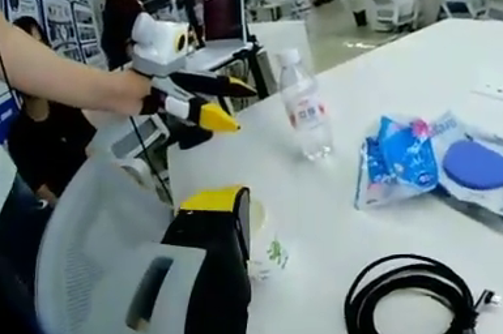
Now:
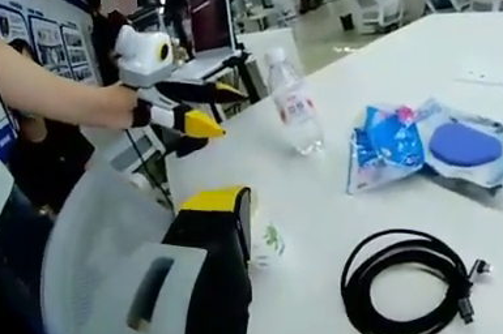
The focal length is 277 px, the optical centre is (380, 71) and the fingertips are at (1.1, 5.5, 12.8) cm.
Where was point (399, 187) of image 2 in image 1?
[410, 205]
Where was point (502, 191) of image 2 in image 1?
out of view
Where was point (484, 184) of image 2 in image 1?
[497, 211]
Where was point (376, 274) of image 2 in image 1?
[381, 297]
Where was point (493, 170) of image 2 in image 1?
out of view
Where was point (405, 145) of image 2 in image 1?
[419, 162]
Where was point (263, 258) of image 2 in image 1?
[265, 272]
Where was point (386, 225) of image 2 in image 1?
[395, 248]
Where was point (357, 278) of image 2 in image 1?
[361, 300]
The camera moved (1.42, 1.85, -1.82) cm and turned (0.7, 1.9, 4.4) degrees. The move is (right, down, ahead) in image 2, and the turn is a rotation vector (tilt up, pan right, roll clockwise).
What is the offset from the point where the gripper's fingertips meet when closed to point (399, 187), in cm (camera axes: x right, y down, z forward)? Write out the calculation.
In image 1: (410, 205)
Lens distortion: too large to triangulate
Estimated depth ≈ 31.8 cm
Right of the camera ≈ 2.4 cm
Down from the camera ≈ 14.3 cm
Offset = (right, down, depth) - fingertips = (2.4, 14.3, 31.8) - (1.1, 5.5, 12.8) = (1.3, 8.8, 19.0) cm
Would closing now pinch that exact spot? no
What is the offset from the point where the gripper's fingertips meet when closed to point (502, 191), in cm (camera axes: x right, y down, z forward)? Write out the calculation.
In image 1: out of view, so can't triangulate
Estimated depth ≈ 26.6 cm
Right of the camera ≈ 13.6 cm
Down from the camera ≈ 13.4 cm
Offset = (right, down, depth) - fingertips = (13.6, 13.4, 26.6) - (1.1, 5.5, 12.8) = (12.5, 7.9, 13.8) cm
Would closing now pinch that exact spot? no
